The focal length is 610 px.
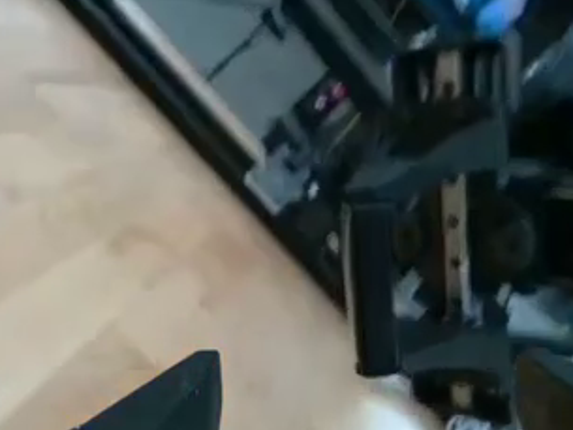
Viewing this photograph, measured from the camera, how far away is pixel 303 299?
0.591 m

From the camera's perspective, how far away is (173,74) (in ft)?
2.207

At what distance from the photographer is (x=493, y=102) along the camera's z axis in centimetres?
24.9

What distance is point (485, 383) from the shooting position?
0.915ft

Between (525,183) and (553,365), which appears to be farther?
(525,183)

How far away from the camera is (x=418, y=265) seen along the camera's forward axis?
30.6 cm

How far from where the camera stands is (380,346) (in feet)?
0.706

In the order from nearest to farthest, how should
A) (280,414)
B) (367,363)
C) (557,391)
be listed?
(557,391)
(367,363)
(280,414)

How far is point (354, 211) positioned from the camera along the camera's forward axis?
21.3cm

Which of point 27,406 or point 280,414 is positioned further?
point 280,414

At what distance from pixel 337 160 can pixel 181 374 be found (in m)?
0.559

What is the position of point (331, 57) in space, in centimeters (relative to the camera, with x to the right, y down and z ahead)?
(7.8, -26.8, 106.5)

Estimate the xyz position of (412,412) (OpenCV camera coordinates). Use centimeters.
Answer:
(13.0, 20.4, 60.9)

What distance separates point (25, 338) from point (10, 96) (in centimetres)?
21.1

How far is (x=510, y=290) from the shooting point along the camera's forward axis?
0.935 feet

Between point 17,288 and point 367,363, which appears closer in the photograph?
point 367,363

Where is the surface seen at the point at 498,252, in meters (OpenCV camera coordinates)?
(0.099, 0.018, 0.279)

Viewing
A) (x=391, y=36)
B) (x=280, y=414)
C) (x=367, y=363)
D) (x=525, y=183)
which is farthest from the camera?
(x=391, y=36)

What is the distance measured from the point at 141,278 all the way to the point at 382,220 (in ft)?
0.829

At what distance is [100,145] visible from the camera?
1.641 feet

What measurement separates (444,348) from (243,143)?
488mm

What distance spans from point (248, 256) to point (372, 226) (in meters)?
0.361

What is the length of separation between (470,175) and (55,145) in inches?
12.14
